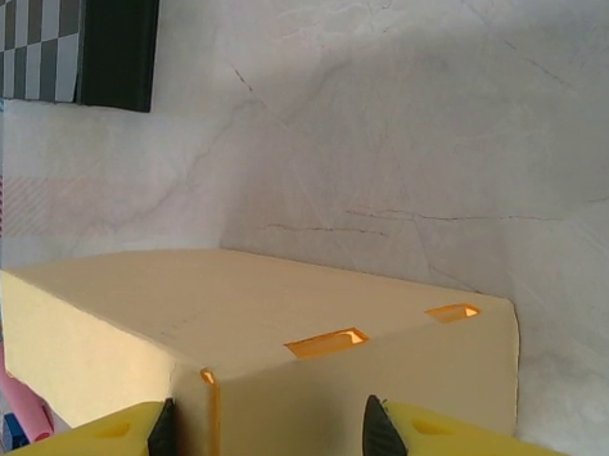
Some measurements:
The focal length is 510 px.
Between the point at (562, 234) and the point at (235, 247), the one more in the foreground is the point at (562, 234).
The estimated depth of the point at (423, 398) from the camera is 11.8 centimeters.
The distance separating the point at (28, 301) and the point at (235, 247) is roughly 10.4 centimeters.
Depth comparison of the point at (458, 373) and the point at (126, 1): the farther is the point at (126, 1).
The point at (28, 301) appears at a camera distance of 15.9 centimeters.
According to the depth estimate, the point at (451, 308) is 13.6 centimeters from the camera.
